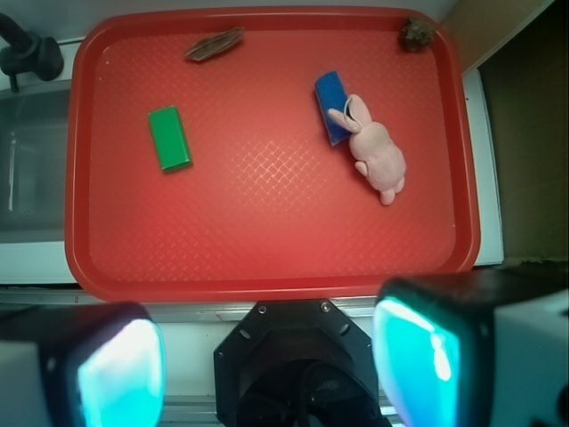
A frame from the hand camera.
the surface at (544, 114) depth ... 24.1 cm
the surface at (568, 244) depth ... 22.8 cm
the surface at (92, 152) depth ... 29.8 cm
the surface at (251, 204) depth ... 29.5 cm
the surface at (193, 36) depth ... 31.0 cm
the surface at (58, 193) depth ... 30.2 cm
